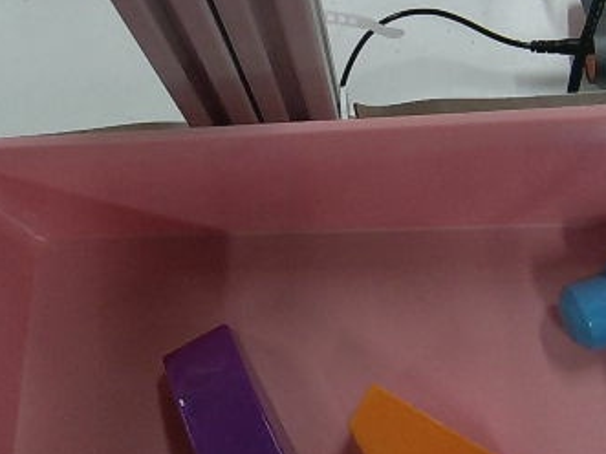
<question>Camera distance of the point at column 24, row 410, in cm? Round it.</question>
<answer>38cm</answer>
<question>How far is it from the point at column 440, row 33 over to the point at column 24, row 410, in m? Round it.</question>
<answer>0.33m</answer>
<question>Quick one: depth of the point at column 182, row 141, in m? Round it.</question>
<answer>0.30m</answer>
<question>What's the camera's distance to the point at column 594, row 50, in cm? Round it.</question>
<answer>48cm</answer>
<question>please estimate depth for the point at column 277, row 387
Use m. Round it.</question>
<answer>0.37m</answer>
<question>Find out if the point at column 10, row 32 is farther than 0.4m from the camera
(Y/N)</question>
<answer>Y</answer>
